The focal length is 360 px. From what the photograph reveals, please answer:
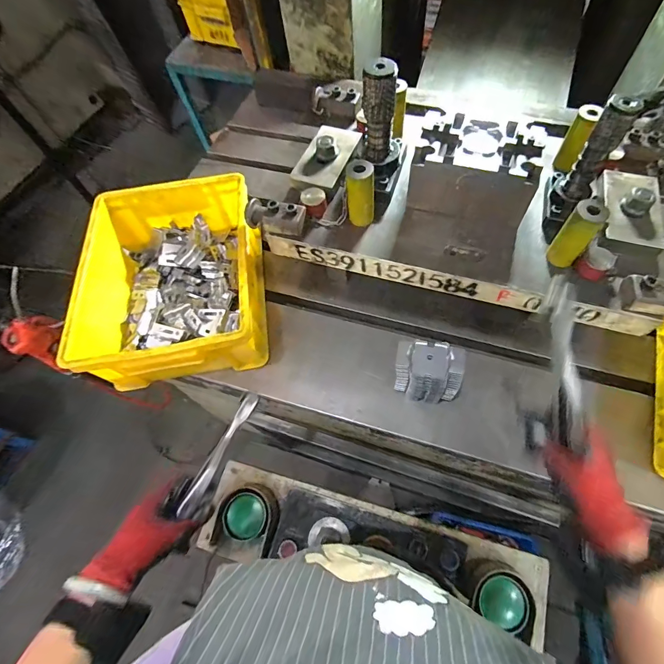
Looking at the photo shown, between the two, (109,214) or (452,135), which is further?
(109,214)

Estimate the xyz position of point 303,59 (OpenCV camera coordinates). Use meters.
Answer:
(-0.071, -0.705, 0.912)

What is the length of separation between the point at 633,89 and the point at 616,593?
104.7 cm

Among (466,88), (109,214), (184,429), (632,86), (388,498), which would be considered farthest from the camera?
(184,429)

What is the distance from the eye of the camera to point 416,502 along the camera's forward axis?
4.084 feet

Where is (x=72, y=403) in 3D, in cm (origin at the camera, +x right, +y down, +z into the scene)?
(-121.0, 33.1, 182.6)

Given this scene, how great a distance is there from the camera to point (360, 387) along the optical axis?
0.613 meters

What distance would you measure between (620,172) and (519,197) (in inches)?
9.47

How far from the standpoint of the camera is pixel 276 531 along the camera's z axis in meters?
0.633

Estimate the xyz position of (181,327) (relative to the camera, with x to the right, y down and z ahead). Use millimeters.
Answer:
(-241, -9, 611)

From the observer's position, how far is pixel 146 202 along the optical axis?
2.234ft

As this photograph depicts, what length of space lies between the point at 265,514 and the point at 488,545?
1.201 feet

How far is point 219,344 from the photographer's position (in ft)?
1.701

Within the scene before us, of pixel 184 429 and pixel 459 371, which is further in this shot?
pixel 184 429

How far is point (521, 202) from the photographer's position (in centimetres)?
49.1

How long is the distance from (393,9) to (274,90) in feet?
3.086

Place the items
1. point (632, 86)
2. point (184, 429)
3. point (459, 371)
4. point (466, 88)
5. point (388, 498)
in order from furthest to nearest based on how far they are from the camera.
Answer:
point (184, 429), point (388, 498), point (466, 88), point (632, 86), point (459, 371)

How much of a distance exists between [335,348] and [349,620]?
39.9cm

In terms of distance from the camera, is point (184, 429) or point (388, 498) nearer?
point (388, 498)

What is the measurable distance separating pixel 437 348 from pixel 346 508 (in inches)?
12.74

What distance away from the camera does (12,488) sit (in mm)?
1596

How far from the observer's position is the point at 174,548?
0.479 metres

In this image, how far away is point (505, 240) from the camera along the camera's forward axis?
0.514 meters
